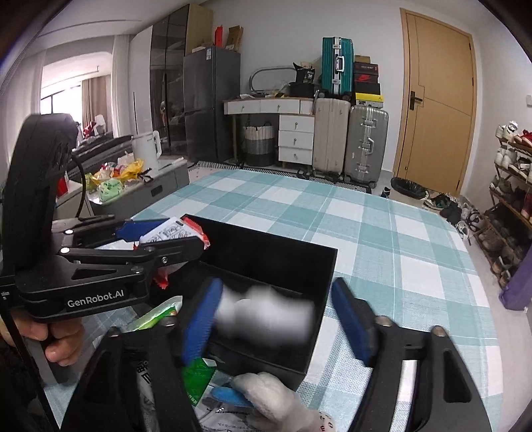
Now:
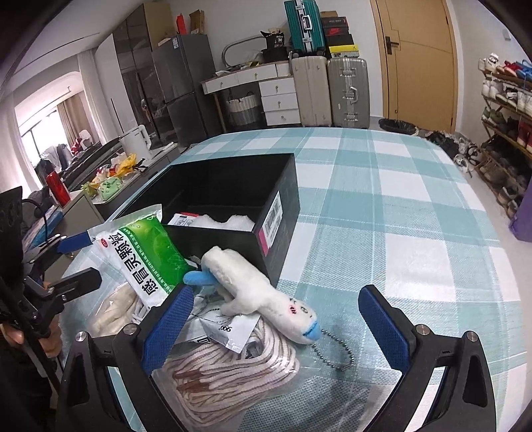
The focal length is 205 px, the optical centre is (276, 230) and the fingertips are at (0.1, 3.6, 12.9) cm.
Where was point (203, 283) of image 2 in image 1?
[235, 403]
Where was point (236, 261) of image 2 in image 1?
[280, 397]
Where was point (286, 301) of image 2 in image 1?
[318, 423]
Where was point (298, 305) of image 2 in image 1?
[326, 421]
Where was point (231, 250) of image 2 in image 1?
[269, 375]
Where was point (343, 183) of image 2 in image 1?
[367, 270]
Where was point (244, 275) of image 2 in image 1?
[287, 410]
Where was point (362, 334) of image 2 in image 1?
out of view
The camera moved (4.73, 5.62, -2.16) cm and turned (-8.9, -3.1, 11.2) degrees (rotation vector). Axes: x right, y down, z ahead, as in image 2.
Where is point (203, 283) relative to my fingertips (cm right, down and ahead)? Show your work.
Same point in image 1: (235, 403)
Lens distortion: significant, but it mostly cancels in the depth
Corrected for the turn = (235, 403) rotated by (8.9, 3.1, -11.2) degrees = (278, 357)
Parallax in x = 278 - 203 = 75 px
Pixels from centre = 278 - 276 = 2 px
Depth = (focal length · move right - pixels from centre · move ahead) / parallax = (205 · 4.73 - 2 · (-2.16)) / 75 = (969.65 - (-4.32)) / 75 = 973.97 / 75 = 13.0 cm
Right of the camera ≈ -5.0 cm
Down from the camera ≈ 3.6 cm
From the fingertips = (right, down, depth) - fingertips = (-5.0, 3.6, 13.0) - (0.1, 3.6, 12.9) = (-5.1, 0.0, 0.1) cm
Between the fingers? no
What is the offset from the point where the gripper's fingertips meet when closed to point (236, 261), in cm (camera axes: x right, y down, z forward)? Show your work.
Same point in image 1: (280, 397)
Lens distortion: too large to triangulate
Depth by eye ≈ 11.8 cm
Right of the camera = (x - centre x) · depth / focal length = (236 - 276) · 11.8 / 205 = -2.3 cm
Down from the camera = (y - centre y) · depth / focal length = (261 - 230) · 11.8 / 205 = 1.8 cm
From the fingertips = (right, down, depth) - fingertips = (-2.3, 1.8, 11.8) - (0.1, 3.6, 12.9) = (-2.4, -1.8, -1.1) cm
Between the fingers? no
